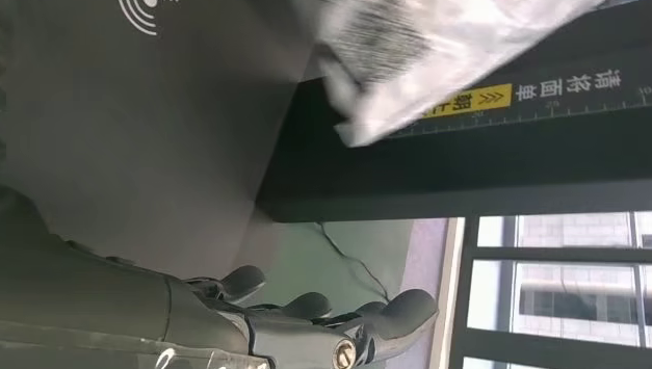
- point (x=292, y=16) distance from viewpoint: 0.421 m
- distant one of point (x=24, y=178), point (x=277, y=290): point (x=277, y=290)
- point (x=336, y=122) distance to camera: 0.365 m
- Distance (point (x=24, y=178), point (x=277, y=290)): 0.238 m
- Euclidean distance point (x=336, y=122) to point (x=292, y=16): 0.128 m
